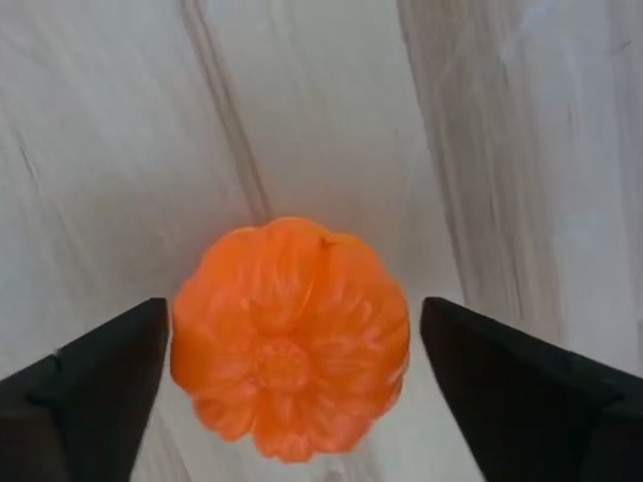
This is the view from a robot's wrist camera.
<question>If I'm looking through this camera, how far away is the orange ridged ball at 290,339 (inches)? No need to be exact. Format: JSON</question>
<answer>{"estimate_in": 3}</answer>
